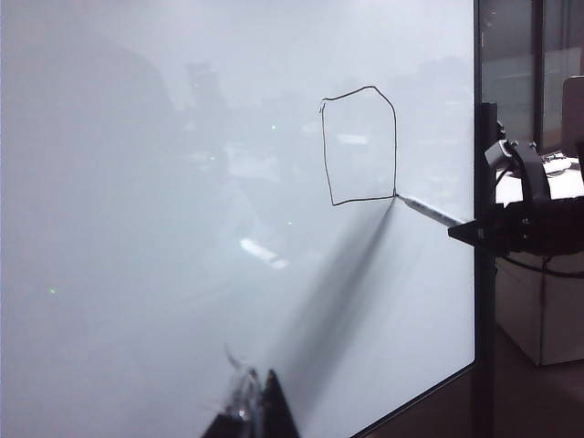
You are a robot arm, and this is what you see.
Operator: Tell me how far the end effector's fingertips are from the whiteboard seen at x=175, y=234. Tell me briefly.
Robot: The fingertips are 377 mm from the whiteboard.
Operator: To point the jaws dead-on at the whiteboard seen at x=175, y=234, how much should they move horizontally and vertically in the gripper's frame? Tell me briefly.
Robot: Go 128 mm to the left and 152 mm down.
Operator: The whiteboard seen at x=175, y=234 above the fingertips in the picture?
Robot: Yes.
